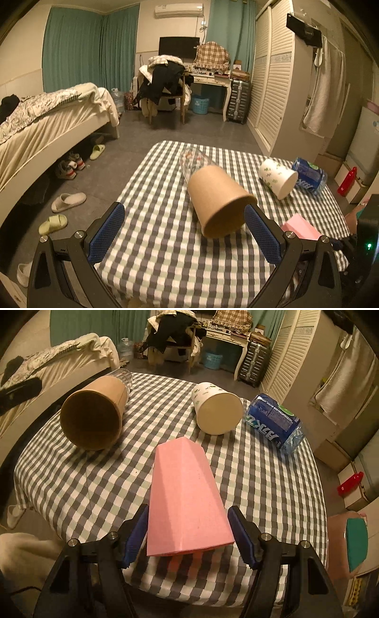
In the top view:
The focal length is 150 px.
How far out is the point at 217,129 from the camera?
6.381 ft

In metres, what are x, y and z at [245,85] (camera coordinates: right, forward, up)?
(0.945, 1.856, 1.176)

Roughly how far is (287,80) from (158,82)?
4.331 feet

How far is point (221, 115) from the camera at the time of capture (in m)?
2.50

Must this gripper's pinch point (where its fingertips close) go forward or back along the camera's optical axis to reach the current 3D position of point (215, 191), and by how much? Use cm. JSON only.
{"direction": "forward", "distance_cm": 5.2}

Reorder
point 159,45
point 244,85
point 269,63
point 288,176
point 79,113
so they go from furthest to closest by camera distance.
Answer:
point 159,45 → point 244,85 → point 269,63 → point 79,113 → point 288,176

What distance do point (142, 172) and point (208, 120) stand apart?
6.800 feet

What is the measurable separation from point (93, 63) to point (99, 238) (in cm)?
364.4

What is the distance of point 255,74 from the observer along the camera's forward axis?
6.021 ft

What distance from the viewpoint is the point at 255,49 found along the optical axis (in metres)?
1.71

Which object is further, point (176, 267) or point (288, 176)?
point (288, 176)

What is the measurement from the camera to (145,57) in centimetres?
227.7

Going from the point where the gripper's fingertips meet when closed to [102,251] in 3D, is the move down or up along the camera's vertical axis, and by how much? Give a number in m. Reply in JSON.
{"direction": "down", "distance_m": 0.018}

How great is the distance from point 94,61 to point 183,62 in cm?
202.5

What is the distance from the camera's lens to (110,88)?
2801mm

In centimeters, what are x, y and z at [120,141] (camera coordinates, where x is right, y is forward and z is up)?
(-70.6, 150.9, 23.6)

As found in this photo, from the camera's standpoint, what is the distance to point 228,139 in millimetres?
1703

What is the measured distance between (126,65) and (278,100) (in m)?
2.94

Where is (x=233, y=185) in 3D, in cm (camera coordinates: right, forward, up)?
(6.6, 18.6, -3.1)

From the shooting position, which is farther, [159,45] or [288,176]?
[159,45]

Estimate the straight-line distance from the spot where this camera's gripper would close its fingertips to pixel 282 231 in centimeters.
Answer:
8.8

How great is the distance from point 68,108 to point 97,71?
103.23 inches

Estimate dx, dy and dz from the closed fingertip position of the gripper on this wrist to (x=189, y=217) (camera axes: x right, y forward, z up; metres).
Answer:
(0.010, 0.097, -0.057)

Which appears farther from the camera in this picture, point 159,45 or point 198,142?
point 159,45

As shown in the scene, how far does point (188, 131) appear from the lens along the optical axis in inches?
70.77

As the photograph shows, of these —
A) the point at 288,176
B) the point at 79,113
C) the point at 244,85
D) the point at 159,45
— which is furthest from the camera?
the point at 159,45

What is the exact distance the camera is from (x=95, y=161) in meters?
1.16
